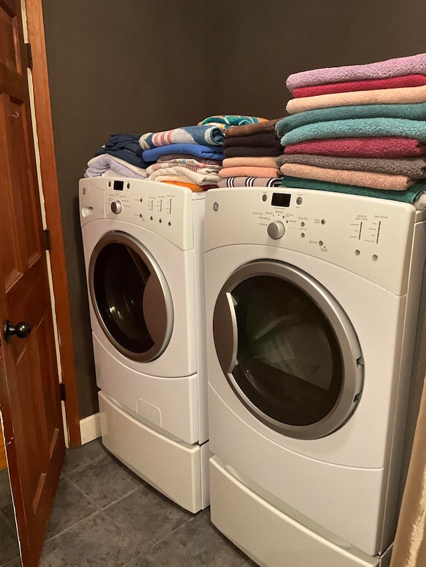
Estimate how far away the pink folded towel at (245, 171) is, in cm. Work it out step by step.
Opposite edges: (218, 172), (280, 172)
Physical size ≈ 17.6 cm
Size in pixels = 280 − 218 = 62 px
Focal length ≈ 470 px
Depth = focal length × physical size ÷ size in pixels = 470 × 17.6 ÷ 62 = 133.4 cm
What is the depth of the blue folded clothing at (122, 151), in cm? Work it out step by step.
Opposite edges: (96, 151), (149, 164)
Physical size ≈ 19.6 cm
Size in pixels = √((149 − 96)² + (164 − 151)²) = 55 px
Depth = focal length × physical size ÷ size in pixels = 470 × 19.6 ÷ 55 = 167.5 cm
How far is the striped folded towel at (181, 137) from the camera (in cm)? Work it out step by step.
Opposite edges: (139, 139), (224, 134)
Physical size ≈ 27.0 cm
Size in pixels = √((224 − 139)² + (139 − 134)²) = 85 px
Depth = focal length × physical size ÷ size in pixels = 470 × 27.0 ÷ 85 = 149.3 cm
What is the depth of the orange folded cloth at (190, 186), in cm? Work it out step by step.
Opposite edges: (162, 182), (217, 187)
Physical size ≈ 17.5 cm
Size in pixels = √((217 − 162)² + (187 − 182)²) = 55 px
Depth = focal length × physical size ÷ size in pixels = 470 × 17.5 ÷ 55 = 149.5 cm
